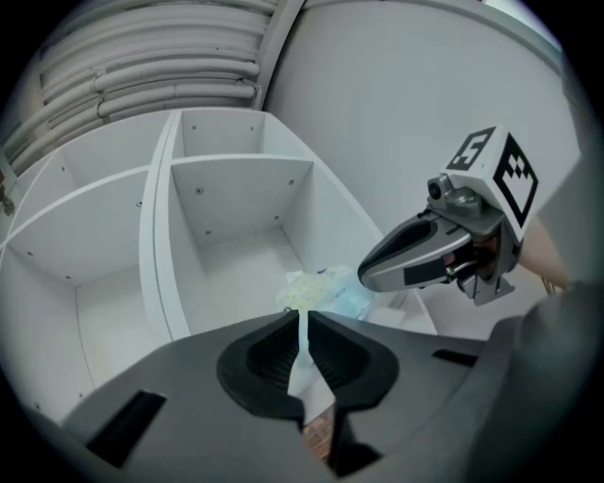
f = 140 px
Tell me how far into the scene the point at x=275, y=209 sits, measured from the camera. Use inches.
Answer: About 14.6 in from the camera.
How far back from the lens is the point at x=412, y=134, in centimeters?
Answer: Looks like 33.1 cm.
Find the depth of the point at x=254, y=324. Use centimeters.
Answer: The depth is 7.4 cm.
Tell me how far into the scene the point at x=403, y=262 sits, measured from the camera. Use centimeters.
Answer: About 10.3 cm.
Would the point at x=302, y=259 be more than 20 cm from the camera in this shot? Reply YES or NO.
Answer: YES.
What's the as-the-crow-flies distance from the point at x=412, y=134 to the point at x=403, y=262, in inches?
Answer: Straight line: 20.4 in.
